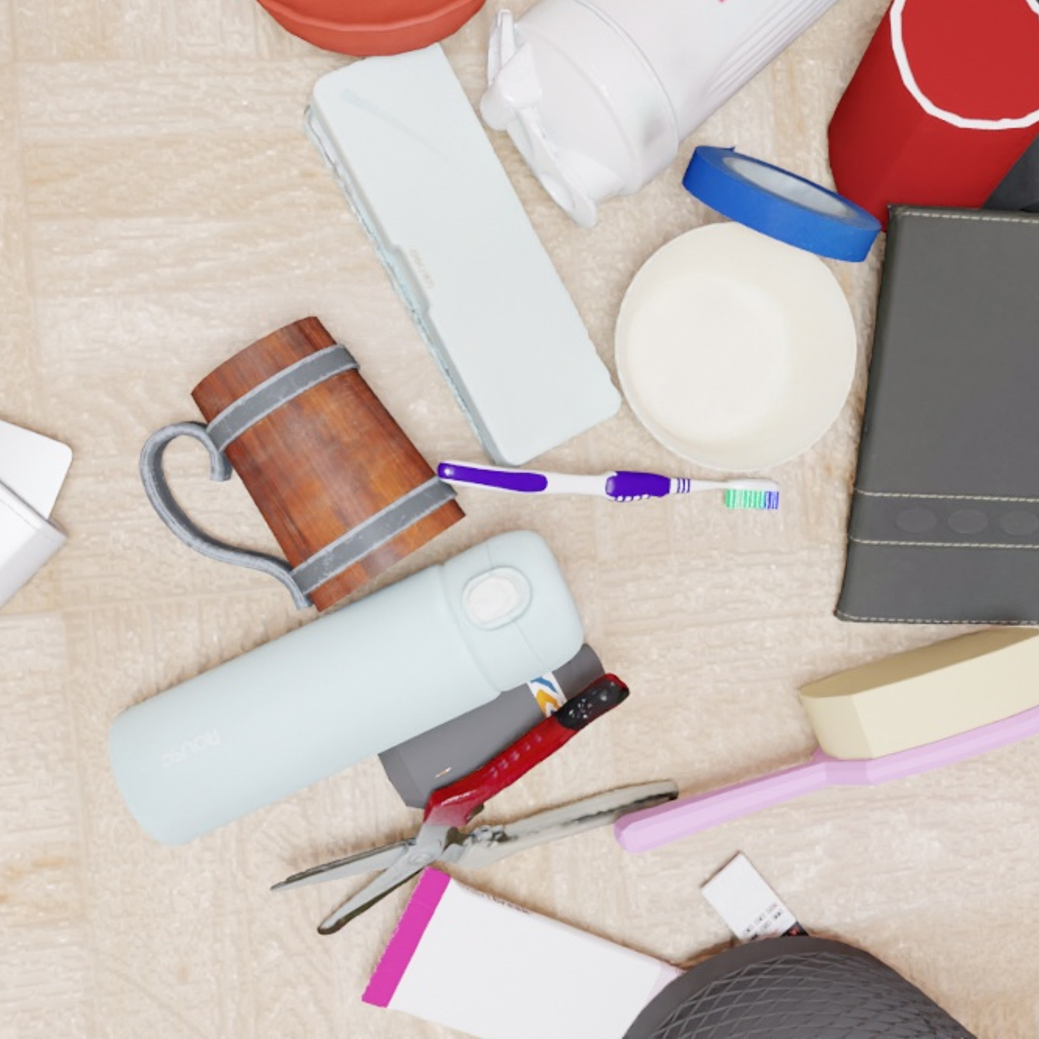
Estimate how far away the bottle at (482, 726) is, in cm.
66.9
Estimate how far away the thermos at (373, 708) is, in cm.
62.8
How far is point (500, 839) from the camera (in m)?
0.655
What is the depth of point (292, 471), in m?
0.601
